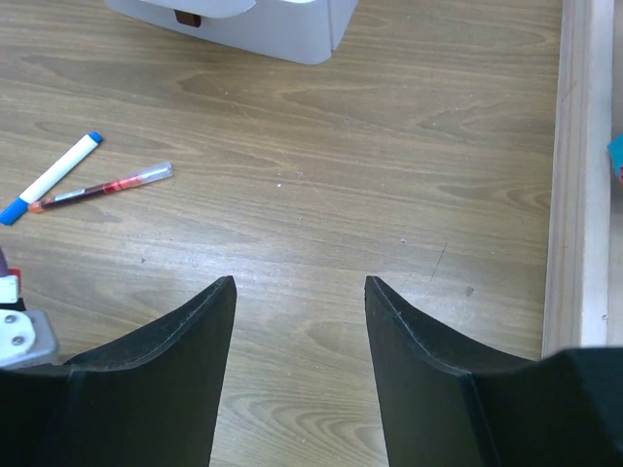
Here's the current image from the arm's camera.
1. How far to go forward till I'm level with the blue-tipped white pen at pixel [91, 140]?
The blue-tipped white pen at pixel [91, 140]: 23.0 cm.
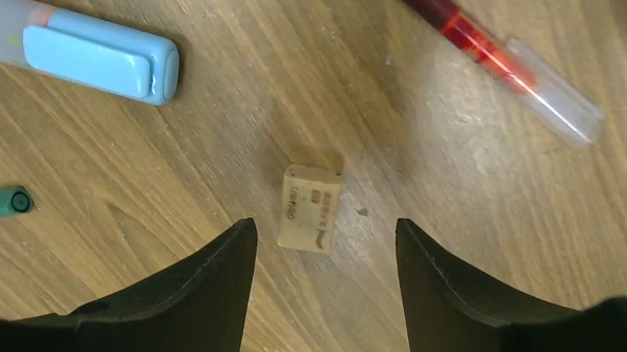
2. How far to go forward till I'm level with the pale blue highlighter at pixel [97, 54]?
The pale blue highlighter at pixel [97, 54]: 3.5 cm.
